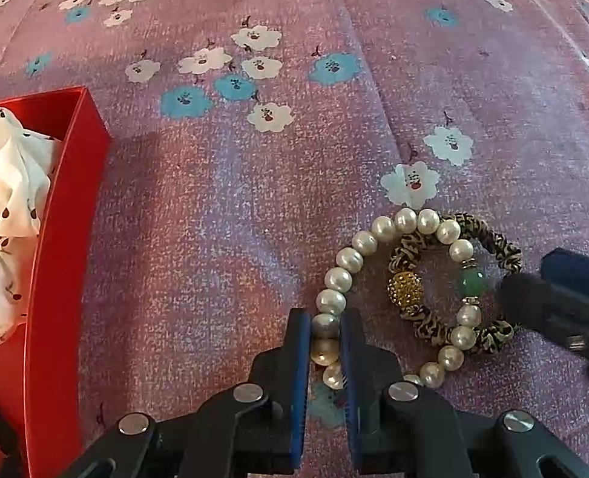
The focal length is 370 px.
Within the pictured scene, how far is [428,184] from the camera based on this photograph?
5.97 inches

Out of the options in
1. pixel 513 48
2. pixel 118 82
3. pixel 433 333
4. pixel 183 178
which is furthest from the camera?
pixel 513 48

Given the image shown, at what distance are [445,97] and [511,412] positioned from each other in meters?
0.160

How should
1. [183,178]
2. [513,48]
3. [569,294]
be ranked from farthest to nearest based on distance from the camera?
[513,48] → [183,178] → [569,294]

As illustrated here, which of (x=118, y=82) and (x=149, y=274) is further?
(x=118, y=82)

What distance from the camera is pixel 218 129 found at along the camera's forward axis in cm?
15.9

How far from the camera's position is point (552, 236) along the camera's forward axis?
0.473ft

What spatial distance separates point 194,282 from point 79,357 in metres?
0.055

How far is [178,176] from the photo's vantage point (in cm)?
14.9

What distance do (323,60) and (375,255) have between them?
0.108 meters

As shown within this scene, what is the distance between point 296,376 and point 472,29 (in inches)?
9.36

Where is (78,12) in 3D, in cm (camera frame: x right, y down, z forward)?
(-16.2, -16.0, 20.0)

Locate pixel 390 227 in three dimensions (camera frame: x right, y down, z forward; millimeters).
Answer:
(36, -4, 136)

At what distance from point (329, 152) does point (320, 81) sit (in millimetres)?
44

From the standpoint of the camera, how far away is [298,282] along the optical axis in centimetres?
13.4

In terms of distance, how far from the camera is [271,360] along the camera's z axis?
0.317 feet

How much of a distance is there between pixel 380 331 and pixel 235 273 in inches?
2.22

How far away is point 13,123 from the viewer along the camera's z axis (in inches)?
4.01

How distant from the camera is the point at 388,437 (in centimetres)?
6.9

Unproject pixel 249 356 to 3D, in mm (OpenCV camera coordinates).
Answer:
(-16, 40, 123)

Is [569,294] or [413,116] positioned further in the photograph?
[413,116]

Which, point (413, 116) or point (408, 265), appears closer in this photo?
point (408, 265)

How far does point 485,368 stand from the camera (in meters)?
0.122
